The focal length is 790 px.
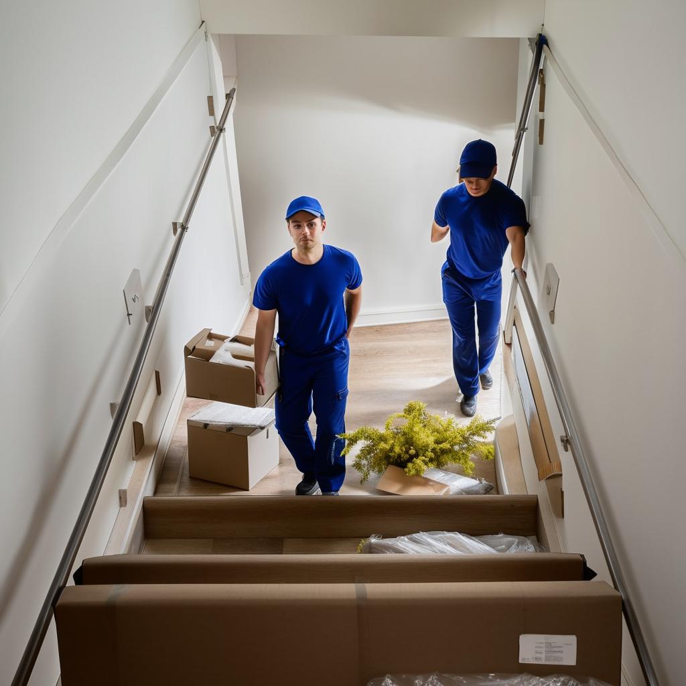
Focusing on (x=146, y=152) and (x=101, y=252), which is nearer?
(x=101, y=252)

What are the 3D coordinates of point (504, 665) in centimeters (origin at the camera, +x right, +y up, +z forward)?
(40, -79, 194)

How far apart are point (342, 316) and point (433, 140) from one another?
2776 mm

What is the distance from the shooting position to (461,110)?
5.86 metres

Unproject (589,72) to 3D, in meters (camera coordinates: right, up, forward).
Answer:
(0.92, 1.02, 2.97)

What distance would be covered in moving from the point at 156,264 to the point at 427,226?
3.00 meters

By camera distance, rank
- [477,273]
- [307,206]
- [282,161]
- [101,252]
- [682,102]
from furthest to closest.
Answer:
1. [282,161]
2. [477,273]
3. [307,206]
4. [101,252]
5. [682,102]

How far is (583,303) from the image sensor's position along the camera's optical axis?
2928 mm

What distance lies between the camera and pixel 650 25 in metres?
2.24

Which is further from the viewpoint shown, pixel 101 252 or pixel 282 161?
pixel 282 161

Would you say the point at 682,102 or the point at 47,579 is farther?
the point at 47,579

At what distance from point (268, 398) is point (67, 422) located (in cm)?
119

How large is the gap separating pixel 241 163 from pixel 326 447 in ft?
9.97

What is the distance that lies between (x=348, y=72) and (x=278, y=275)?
9.22 feet

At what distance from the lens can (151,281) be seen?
360 centimetres

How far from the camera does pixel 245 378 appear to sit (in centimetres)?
361

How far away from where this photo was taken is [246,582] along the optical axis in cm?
221

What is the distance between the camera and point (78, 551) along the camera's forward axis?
102 inches

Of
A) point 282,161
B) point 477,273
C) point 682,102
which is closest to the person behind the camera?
point 682,102

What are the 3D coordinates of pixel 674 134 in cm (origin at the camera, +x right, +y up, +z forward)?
(83, 52, 198)

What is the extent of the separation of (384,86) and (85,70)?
3.39 m

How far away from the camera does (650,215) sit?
2.13m

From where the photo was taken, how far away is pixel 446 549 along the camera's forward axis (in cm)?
306
